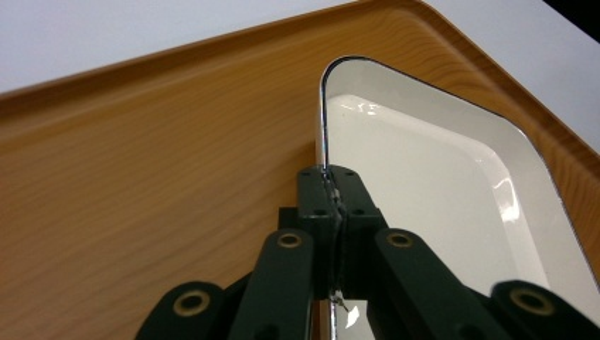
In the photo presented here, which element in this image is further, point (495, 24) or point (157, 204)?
point (495, 24)

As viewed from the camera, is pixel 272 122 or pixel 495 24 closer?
pixel 272 122

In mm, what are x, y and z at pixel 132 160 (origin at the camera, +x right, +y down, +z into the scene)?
(-76, -4, 138)

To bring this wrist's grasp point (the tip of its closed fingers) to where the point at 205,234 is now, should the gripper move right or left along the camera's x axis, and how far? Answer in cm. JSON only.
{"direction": "left", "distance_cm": 5.0}

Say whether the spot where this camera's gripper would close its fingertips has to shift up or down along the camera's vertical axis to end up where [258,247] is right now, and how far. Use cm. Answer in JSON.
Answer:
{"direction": "down", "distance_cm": 2.6}

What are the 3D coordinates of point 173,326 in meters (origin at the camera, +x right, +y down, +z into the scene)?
(-0.021, 0.026, 0.051)

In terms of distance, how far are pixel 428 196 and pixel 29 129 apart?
0.636 ft

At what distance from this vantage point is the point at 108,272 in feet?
0.379

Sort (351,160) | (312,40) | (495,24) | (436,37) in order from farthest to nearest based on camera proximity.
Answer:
1. (495,24)
2. (436,37)
3. (312,40)
4. (351,160)

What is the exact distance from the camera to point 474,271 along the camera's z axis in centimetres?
15.6

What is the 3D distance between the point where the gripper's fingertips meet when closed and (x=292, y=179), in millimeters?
44

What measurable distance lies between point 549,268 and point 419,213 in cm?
7.9

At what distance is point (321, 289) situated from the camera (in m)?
0.079

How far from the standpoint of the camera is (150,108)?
15.3 centimetres

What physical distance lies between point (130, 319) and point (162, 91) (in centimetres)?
10.8

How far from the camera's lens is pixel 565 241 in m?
0.165

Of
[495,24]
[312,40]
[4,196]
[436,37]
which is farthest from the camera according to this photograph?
[495,24]

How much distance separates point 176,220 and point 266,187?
0.043 m

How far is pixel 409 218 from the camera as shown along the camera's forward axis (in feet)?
0.524

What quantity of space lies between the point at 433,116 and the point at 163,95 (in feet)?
0.505

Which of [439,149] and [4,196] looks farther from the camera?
[439,149]

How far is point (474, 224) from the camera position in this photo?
17.1cm

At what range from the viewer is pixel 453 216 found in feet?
0.555

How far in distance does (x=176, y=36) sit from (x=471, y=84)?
8.50 inches

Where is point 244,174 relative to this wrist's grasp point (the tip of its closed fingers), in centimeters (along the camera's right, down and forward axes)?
(-3.7, -0.5, 3.6)

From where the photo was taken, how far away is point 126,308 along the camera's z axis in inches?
4.40

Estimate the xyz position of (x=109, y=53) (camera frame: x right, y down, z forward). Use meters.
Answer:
(-0.107, -0.066, 0.171)
